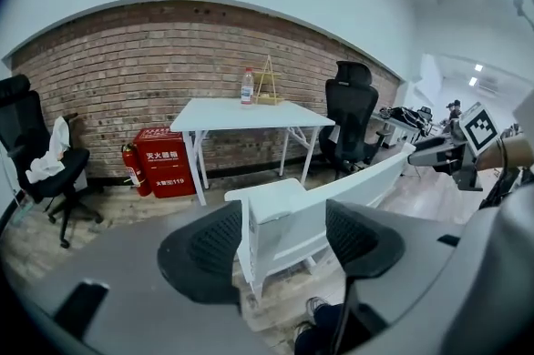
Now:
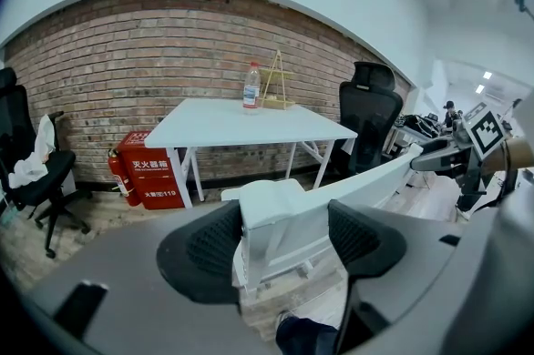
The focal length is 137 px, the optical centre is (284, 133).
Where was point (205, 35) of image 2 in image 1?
[206, 44]
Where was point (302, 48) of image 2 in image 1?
[291, 51]
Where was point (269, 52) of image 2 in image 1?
[261, 56]
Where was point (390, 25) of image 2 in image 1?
[374, 25]
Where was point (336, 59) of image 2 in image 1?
[322, 59]
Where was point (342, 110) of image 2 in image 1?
[328, 105]
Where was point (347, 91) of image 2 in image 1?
[332, 87]
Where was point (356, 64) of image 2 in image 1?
[338, 63]
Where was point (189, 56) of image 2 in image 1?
[193, 63]
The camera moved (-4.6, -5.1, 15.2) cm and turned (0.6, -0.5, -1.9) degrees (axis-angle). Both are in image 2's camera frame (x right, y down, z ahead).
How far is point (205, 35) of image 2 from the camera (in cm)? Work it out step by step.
In image 1: (206, 44)
Lens distortion: too large to triangulate
Depth by eye ~ 63.8 cm
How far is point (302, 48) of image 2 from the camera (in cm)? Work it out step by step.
In image 1: (291, 51)
Lens distortion: too large to triangulate
Depth by eye ~ 92.6 cm
